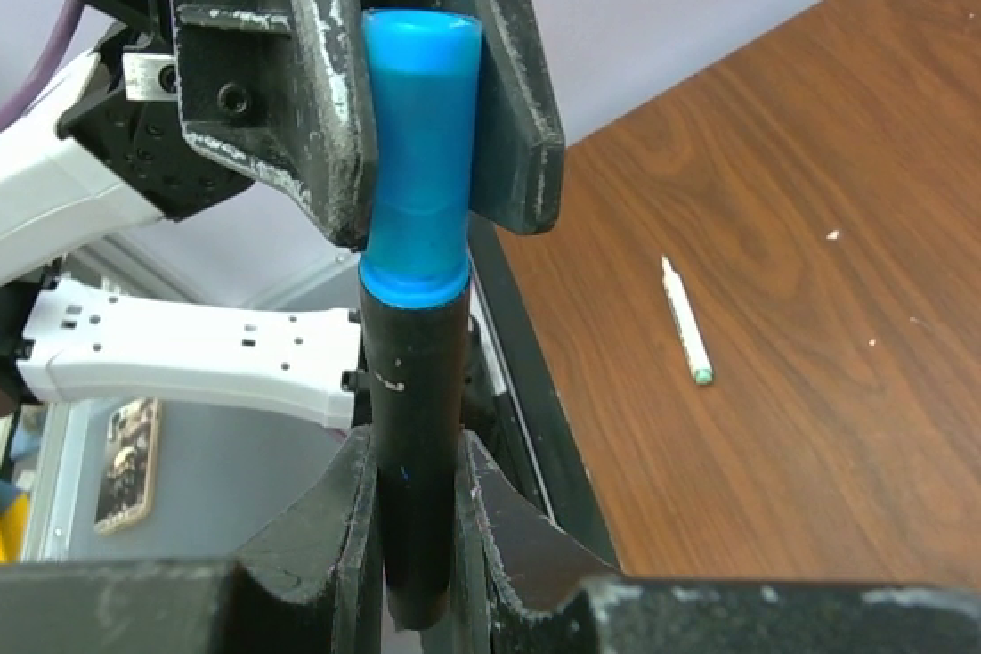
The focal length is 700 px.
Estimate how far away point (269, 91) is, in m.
0.125
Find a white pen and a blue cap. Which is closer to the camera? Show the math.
White pen: pixel (673, 287), depth ≈ 51.3 cm
Blue cap: pixel (424, 52), depth ≈ 7.9 cm
Comparison: 7.9 < 51.3
Closer: blue cap
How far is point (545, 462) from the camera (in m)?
0.506
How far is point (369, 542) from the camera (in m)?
0.091
